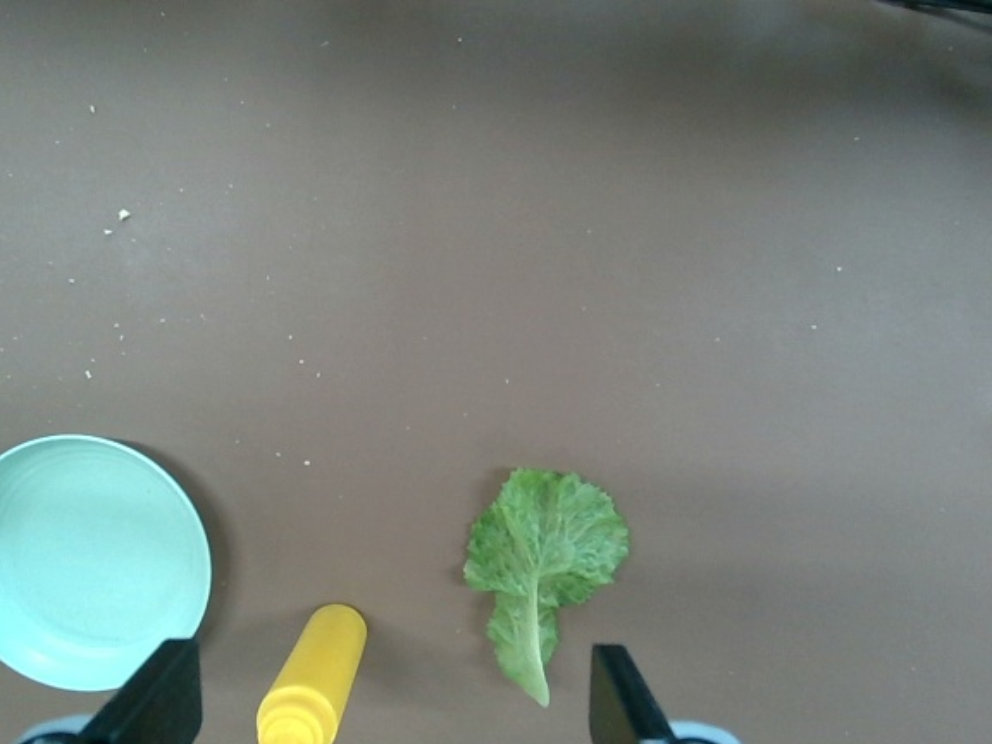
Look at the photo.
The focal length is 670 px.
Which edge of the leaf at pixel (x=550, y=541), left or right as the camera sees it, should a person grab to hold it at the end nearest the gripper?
Left.
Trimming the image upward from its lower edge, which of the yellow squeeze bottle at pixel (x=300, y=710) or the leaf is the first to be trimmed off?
The yellow squeeze bottle.
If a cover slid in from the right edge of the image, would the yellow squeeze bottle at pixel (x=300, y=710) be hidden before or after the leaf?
After.
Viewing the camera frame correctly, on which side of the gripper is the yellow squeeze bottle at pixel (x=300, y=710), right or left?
Left.
